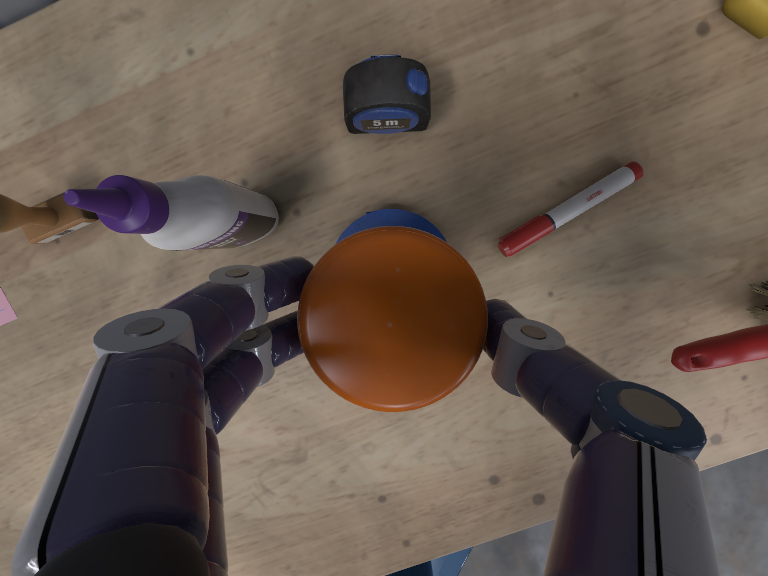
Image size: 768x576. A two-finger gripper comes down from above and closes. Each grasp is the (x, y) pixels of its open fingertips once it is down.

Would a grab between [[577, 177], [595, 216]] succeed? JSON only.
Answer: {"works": true}

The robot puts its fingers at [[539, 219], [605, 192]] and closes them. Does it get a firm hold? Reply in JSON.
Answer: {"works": false, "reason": "too_narrow"}

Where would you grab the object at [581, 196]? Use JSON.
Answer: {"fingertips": [[553, 193], [573, 228]]}

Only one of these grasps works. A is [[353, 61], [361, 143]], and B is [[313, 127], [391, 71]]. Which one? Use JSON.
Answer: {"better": "A", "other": "finger_hits_object"}

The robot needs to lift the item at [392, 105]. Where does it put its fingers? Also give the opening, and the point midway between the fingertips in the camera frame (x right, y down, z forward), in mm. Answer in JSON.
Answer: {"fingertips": [[332, 95], [442, 106]], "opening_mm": 88, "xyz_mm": [3, -149, 261]}

